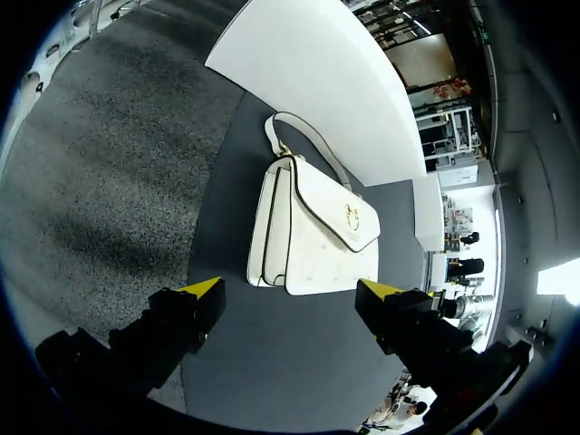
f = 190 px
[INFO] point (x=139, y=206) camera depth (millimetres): 131
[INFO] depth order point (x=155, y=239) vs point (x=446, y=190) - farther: point (x=446, y=190)
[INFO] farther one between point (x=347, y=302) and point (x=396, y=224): point (x=396, y=224)
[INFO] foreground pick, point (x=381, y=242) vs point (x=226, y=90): point (x=226, y=90)
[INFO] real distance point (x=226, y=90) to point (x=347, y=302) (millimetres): 397
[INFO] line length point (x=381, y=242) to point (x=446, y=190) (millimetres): 5269
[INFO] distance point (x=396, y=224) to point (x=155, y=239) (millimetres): 630
